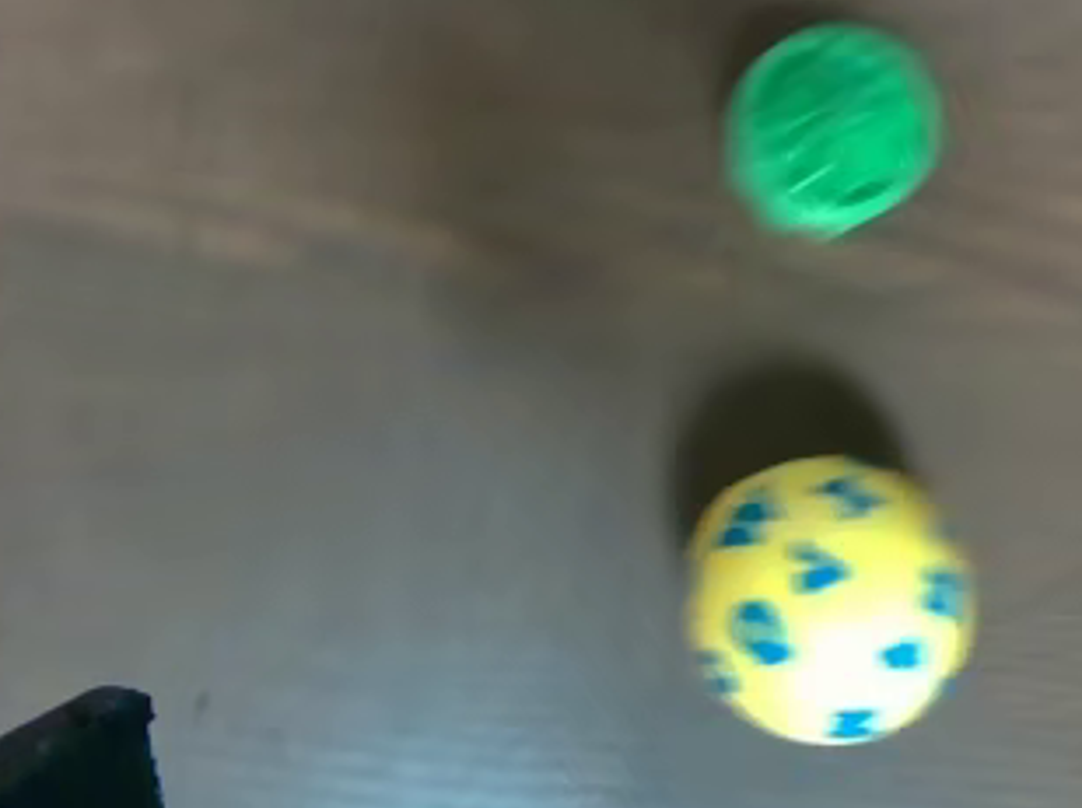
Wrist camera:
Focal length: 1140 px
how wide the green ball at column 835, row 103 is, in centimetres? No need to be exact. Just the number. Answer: 5
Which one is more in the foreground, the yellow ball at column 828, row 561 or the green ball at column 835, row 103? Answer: yellow ball
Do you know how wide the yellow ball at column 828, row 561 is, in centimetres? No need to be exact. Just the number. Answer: 6
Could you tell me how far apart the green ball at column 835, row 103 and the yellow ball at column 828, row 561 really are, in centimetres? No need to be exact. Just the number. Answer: 12
